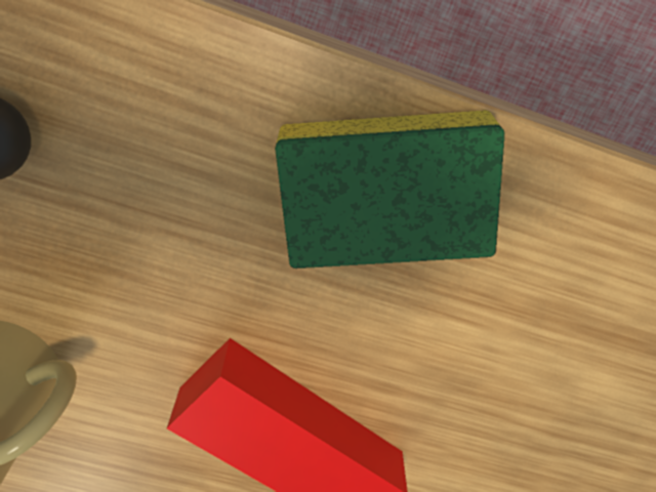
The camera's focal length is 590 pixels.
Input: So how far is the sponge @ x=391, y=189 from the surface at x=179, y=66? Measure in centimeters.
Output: It comes to 11 centimeters.
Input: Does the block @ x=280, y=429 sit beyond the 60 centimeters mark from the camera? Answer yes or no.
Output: no
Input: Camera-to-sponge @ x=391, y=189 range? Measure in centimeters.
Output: The sponge @ x=391, y=189 sits about 27 centimeters away.
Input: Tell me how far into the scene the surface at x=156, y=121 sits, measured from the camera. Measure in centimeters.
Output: About 28 centimeters from the camera.
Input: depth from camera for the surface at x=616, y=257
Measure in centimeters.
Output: Around 32 centimeters.
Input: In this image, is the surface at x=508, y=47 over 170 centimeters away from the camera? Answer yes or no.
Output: no
